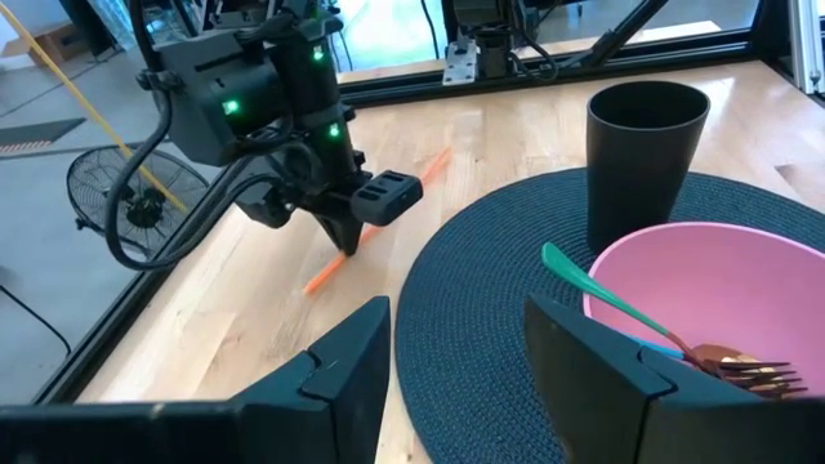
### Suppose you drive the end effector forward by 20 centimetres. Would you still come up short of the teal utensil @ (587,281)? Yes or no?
no

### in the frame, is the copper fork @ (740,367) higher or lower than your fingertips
lower

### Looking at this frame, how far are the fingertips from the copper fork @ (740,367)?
24.6 centimetres

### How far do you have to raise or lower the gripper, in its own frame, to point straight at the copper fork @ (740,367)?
10.7 centimetres down

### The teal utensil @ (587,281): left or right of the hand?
right

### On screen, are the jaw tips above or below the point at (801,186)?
below

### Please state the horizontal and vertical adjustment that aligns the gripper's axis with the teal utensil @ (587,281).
9.3 centimetres right and 5.6 centimetres down

